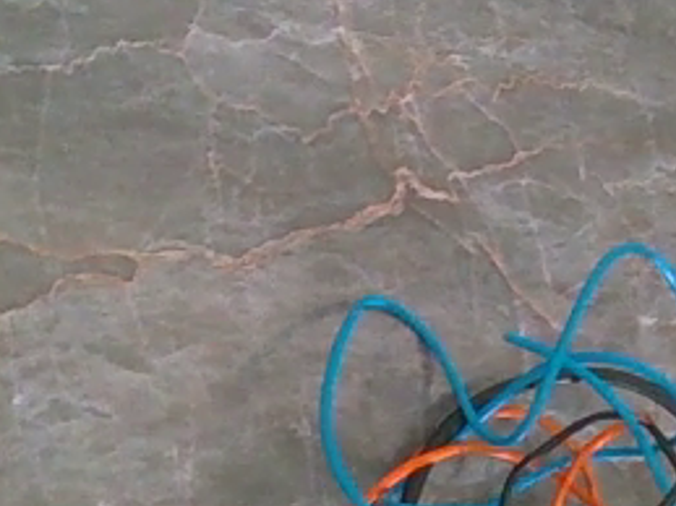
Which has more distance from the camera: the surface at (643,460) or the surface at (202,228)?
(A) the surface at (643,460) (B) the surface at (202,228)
(A) the surface at (643,460)
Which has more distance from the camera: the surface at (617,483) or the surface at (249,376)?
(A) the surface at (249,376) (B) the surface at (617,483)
(B) the surface at (617,483)
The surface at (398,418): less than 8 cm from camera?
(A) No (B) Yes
(A) No
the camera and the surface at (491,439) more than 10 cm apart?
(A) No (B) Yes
(B) Yes
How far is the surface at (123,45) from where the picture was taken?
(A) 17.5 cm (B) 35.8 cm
(A) 17.5 cm
